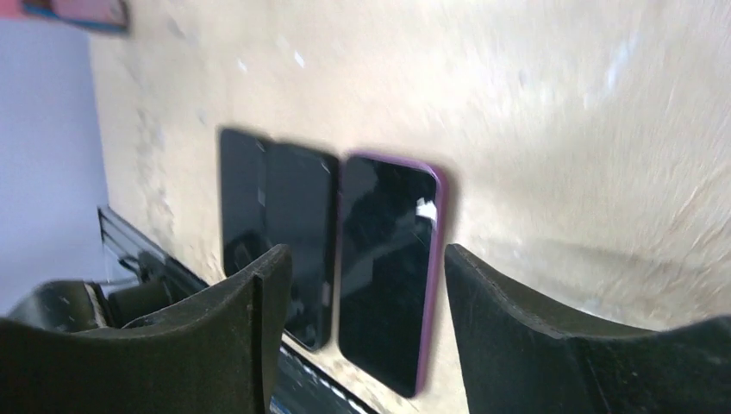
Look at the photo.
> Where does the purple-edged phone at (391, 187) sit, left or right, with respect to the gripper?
right
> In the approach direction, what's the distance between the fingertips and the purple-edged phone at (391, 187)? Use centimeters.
6.0
